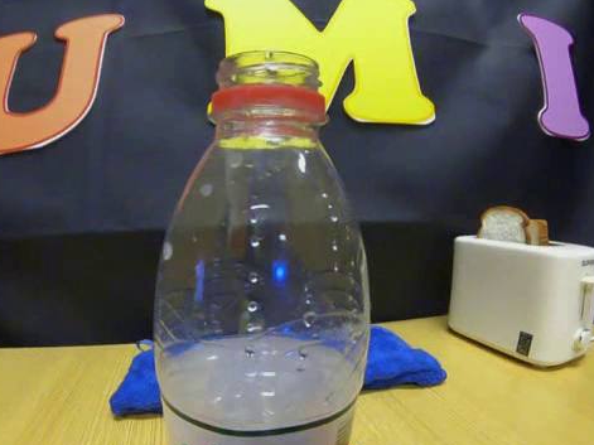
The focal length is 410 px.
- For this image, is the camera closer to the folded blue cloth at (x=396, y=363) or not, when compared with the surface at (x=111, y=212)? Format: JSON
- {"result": true}
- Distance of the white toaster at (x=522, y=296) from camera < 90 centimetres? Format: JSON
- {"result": true}
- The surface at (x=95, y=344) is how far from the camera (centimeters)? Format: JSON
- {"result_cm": 48.6}
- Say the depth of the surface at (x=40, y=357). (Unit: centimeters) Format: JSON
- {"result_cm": 41.8}
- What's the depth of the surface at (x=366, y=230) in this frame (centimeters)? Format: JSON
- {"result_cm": 53.5}
